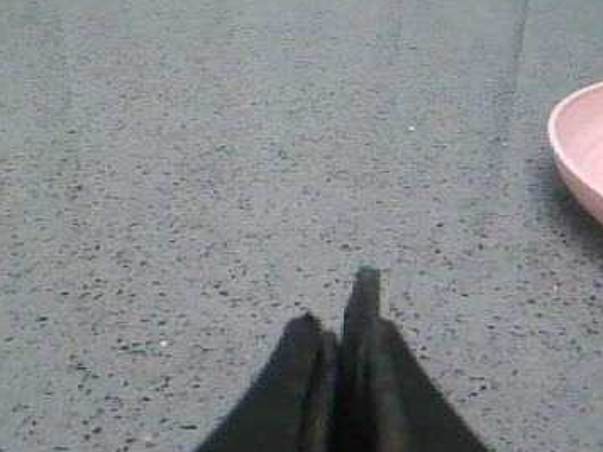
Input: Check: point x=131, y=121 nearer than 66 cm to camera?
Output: Yes.
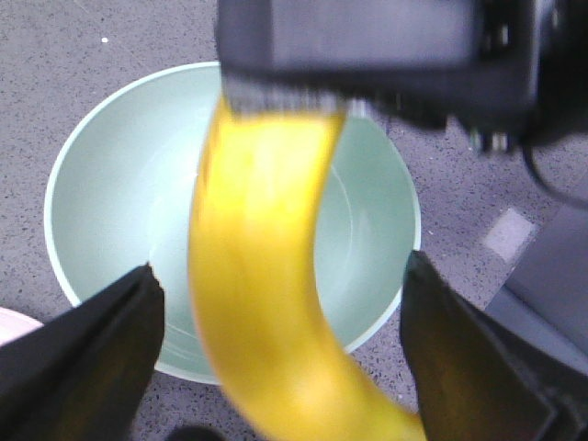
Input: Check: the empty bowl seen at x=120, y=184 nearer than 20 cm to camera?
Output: No.
